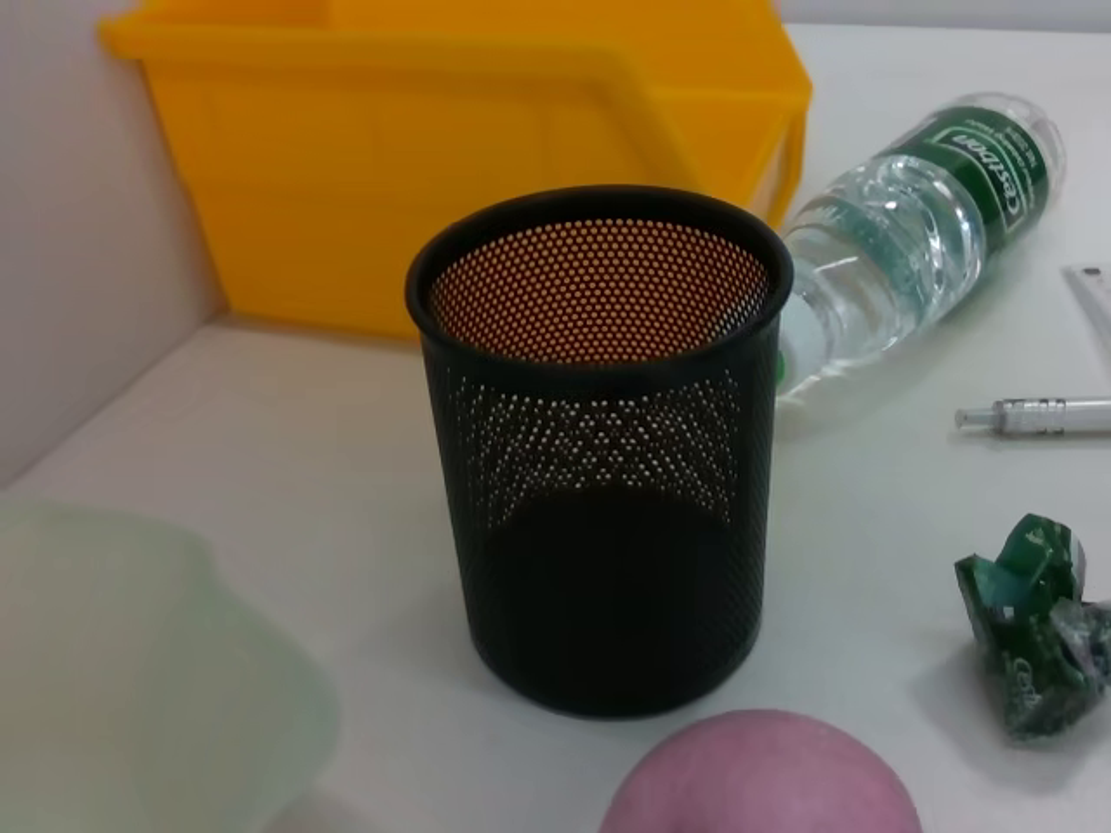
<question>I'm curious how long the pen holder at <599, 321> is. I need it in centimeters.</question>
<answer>approximately 12.3cm</answer>
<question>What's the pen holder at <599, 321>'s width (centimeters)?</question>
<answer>approximately 7.3cm</answer>
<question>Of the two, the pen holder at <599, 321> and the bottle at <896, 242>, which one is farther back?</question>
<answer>the bottle</answer>
